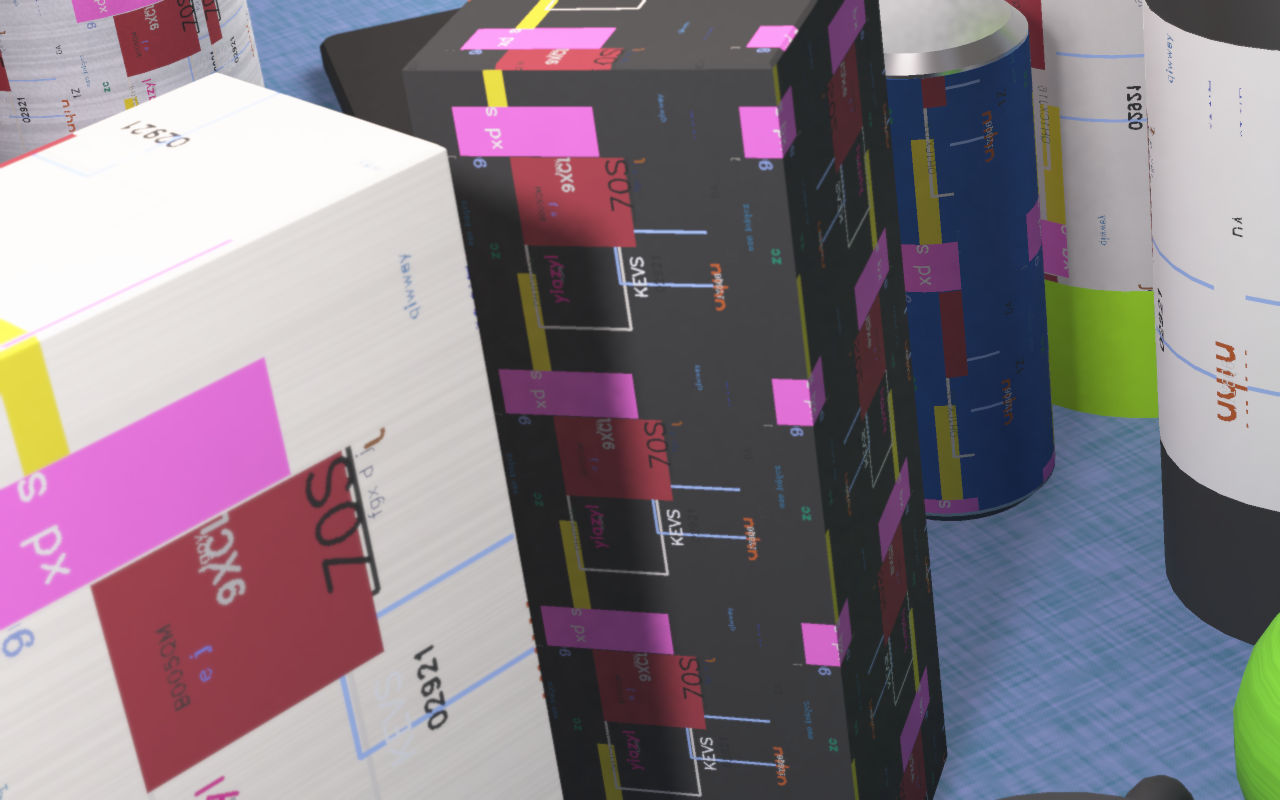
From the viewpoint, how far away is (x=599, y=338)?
1.598 ft

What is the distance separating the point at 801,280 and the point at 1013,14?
20.3 centimetres

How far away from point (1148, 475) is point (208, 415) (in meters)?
0.381

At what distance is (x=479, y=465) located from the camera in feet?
1.383

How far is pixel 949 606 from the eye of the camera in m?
0.662

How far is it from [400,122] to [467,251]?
48.7cm

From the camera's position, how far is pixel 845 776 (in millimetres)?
522

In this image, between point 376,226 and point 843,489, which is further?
point 843,489

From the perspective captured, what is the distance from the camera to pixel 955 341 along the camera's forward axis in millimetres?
666

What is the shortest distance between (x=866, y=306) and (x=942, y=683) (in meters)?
0.148

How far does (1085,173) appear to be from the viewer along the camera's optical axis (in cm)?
70.0

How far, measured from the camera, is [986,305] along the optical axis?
2.175 ft

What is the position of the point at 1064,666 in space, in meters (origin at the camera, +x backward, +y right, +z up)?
(-0.633, 0.103, -0.065)

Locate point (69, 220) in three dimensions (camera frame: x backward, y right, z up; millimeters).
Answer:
(-391, -86, 27)

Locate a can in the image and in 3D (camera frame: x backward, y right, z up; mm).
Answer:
(971, 250), at (-655, 83, 38)

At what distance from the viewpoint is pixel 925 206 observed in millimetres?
648

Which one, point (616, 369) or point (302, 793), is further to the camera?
point (616, 369)
